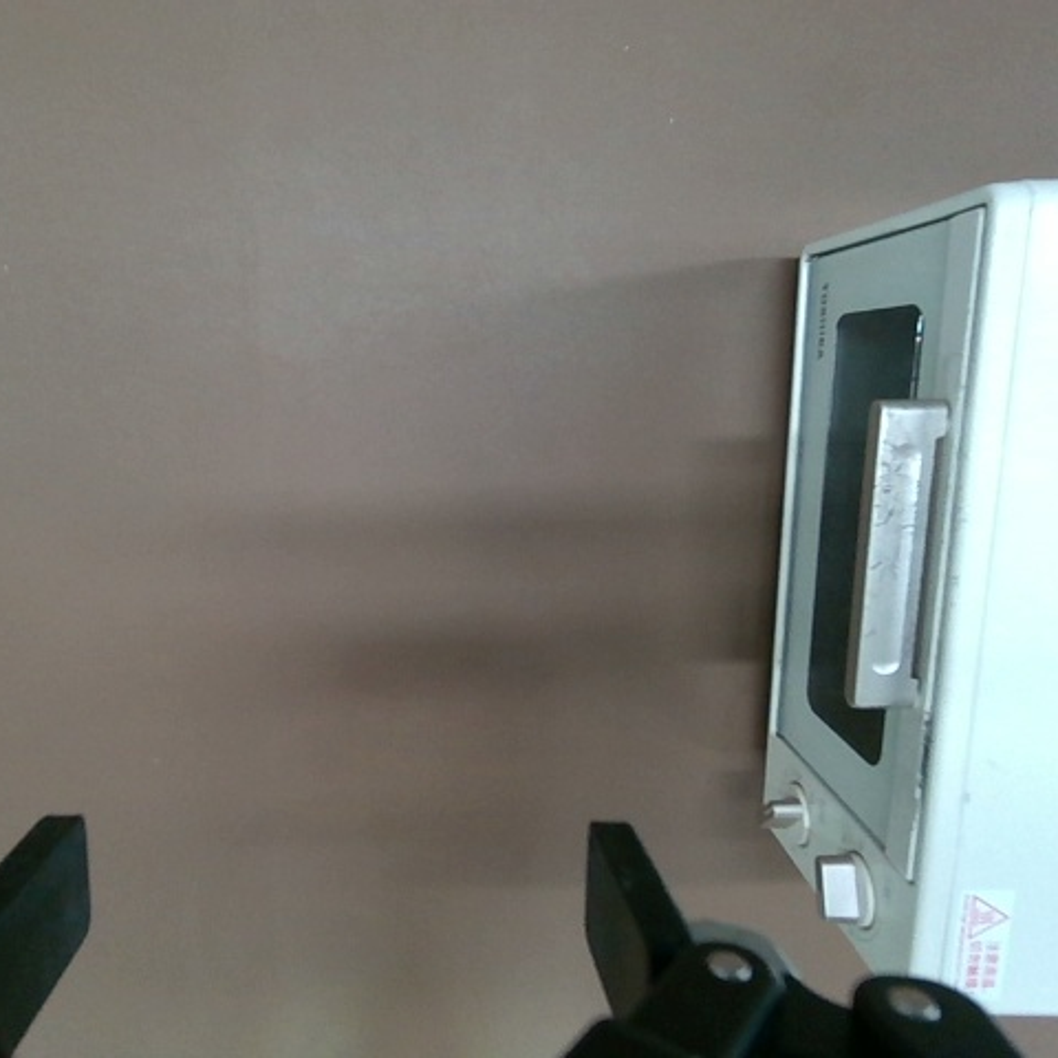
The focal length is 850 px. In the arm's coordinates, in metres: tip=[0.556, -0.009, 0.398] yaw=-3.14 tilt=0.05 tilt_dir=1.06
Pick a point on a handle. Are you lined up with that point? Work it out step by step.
Handle: pixel (904, 430)
Going straight down, the gripper lands at: (410, 504)
Error right in the picture ~ 0.210 m
Error up in the picture ~ 0.055 m
Picture right, in the arm's axes = (cos(yaw), sin(yaw)) = (cos(-3.14), sin(-3.14)) = (-1.000, -0.002)
Picture up, in the arm's axes = (-sin(yaw), cos(yaw)) = (0.002, -1.000)
Move = error right * picture right + error up * picture up = 0.210 * (-1.000, -0.002) + 0.055 * (0.002, -1.000) = (-0.210, -0.055) m
New position = tip + move = (0.556, -0.009) + (-0.210, -0.055) = (0.346, -0.064) m
Length of the move = sqrt((-0.210)**2 + (-0.055)**2) = 0.217 m
Lined up (within 0.02 m)? 0.217 >= 0.02, so no
